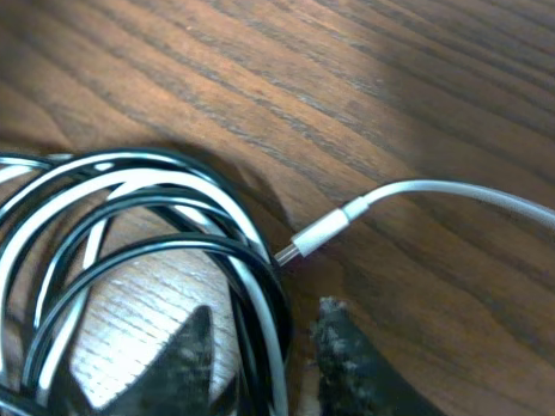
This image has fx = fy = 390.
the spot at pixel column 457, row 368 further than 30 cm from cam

no

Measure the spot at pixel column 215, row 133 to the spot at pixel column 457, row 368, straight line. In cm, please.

Roughly 10.0 cm in a straight line.

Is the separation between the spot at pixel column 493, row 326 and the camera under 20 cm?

yes

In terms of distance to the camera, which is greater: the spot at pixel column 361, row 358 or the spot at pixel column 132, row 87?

The spot at pixel column 132, row 87 is further away.

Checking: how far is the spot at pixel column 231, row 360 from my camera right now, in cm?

Around 11.5 cm.

